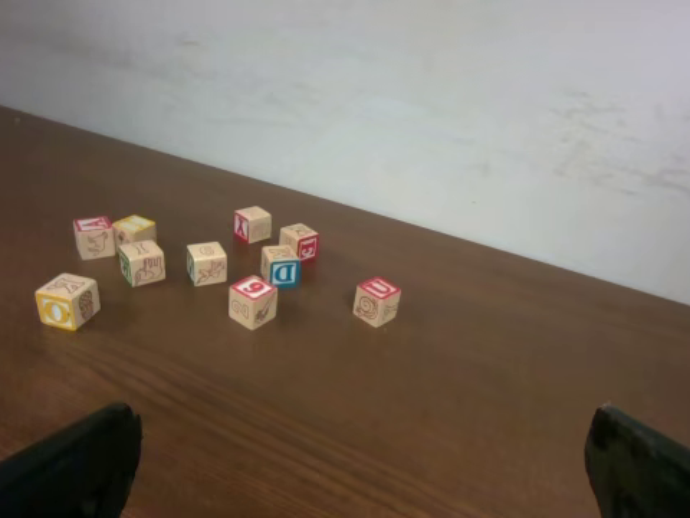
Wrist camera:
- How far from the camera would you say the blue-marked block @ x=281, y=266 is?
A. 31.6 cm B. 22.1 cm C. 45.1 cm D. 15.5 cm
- C. 45.1 cm
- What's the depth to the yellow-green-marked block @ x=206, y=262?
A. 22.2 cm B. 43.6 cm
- B. 43.6 cm
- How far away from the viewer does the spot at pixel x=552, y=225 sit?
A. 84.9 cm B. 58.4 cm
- B. 58.4 cm
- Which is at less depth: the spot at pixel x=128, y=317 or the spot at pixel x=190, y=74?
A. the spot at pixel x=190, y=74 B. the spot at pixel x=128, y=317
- B. the spot at pixel x=128, y=317
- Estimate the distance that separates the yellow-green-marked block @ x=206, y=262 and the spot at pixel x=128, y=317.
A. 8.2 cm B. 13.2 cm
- A. 8.2 cm
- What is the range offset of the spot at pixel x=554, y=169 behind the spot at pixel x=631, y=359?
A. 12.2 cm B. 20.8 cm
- A. 12.2 cm
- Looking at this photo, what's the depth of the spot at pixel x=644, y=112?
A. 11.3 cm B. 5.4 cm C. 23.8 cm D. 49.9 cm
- D. 49.9 cm
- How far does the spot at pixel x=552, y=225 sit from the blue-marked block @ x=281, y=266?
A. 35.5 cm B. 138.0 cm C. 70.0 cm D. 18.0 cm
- A. 35.5 cm
